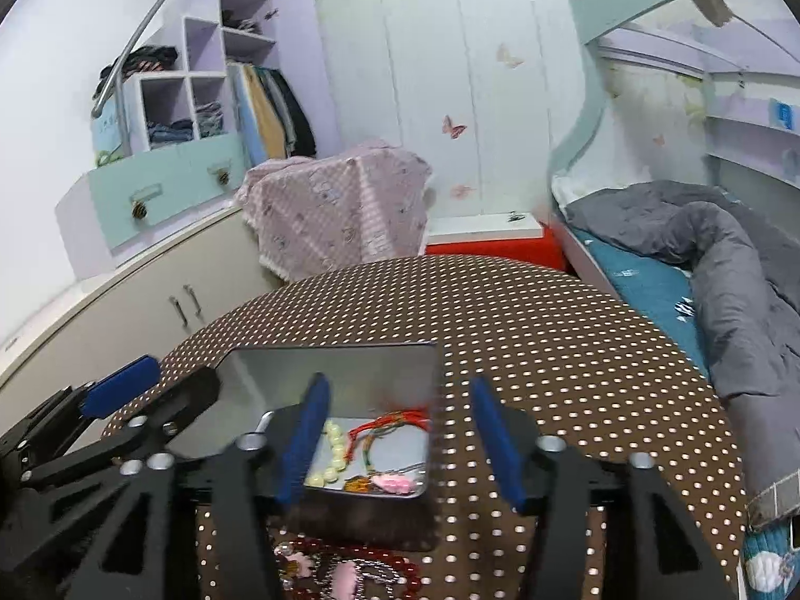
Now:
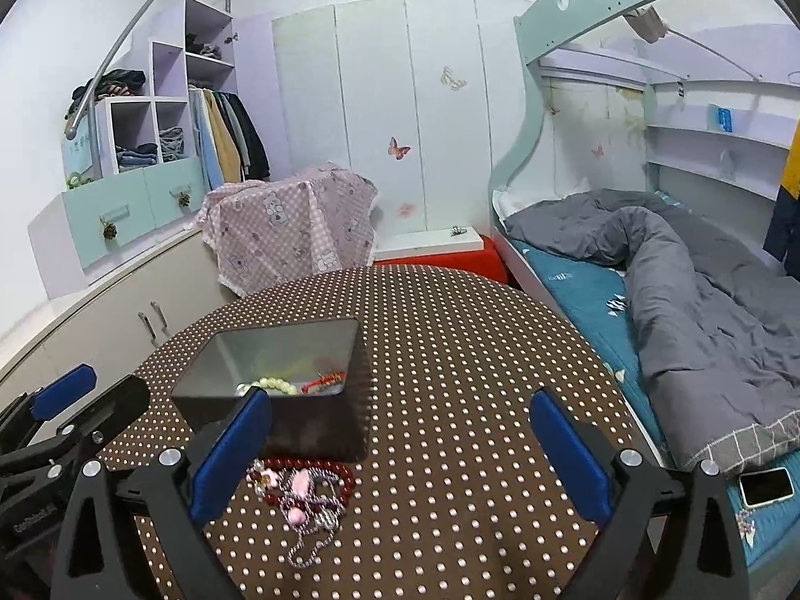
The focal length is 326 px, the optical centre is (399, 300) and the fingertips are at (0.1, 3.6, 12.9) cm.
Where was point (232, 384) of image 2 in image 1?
[263, 410]
